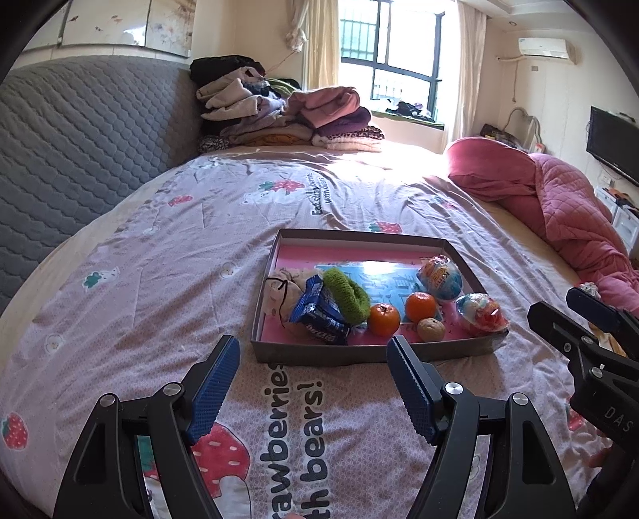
printed bedspread (x, y): (160, 260)
pixel of the walnut: (431, 328)
camera depth of the blue snack packet: 0.23m.
the spot at (422, 213)/the spot at (480, 327) closer to camera: The spot at (480, 327).
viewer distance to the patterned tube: Not in view.
nearest pick (the spot at (377, 86), the spot at (424, 462)): The spot at (424, 462).
